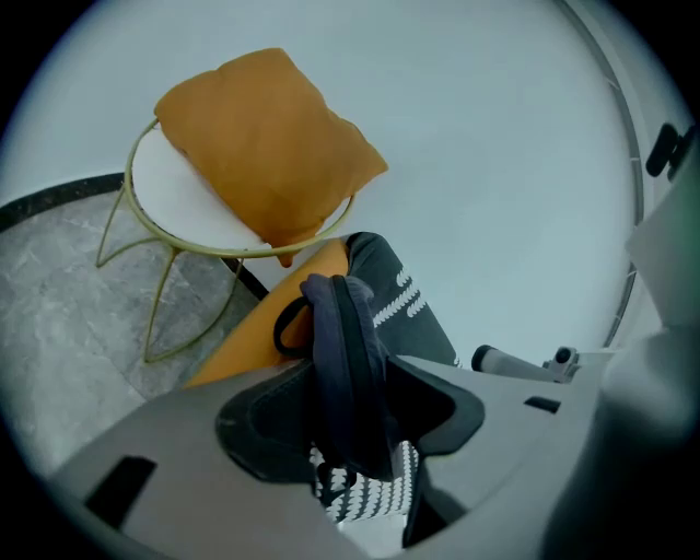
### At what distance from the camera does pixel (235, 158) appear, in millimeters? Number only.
228

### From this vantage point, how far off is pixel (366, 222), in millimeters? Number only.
534

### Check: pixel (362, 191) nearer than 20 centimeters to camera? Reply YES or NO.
NO

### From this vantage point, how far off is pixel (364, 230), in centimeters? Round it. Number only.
55

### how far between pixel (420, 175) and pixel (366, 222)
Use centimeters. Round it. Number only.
23

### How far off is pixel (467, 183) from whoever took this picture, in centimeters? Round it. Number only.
44

